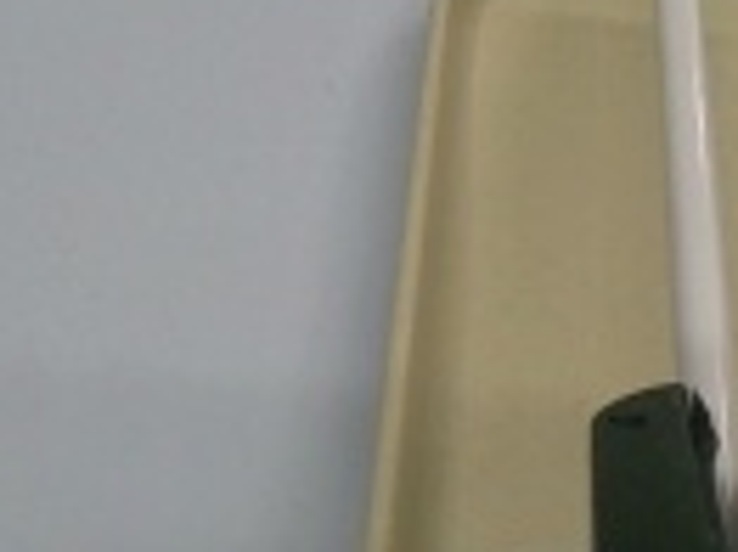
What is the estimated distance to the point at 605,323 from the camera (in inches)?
6.80

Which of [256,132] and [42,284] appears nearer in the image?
[42,284]

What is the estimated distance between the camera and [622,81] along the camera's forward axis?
219mm

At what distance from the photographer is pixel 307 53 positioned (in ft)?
0.736

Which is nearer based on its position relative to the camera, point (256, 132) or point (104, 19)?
point (256, 132)

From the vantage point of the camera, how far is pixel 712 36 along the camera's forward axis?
233 millimetres

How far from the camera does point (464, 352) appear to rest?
0.167 meters

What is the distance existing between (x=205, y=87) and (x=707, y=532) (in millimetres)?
151

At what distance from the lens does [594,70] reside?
22.1cm

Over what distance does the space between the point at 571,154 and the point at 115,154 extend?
2.80 inches

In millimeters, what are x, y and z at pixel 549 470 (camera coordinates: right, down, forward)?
(23, 25, 152)

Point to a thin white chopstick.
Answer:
(690, 171)

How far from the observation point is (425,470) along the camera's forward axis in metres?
0.149

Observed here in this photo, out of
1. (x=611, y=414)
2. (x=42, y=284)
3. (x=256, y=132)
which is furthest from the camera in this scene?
(x=256, y=132)

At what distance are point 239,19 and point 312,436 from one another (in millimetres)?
97

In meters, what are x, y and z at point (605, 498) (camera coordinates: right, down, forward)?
(0.017, 0.016, 0.086)

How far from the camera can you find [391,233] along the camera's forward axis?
19.1 centimetres
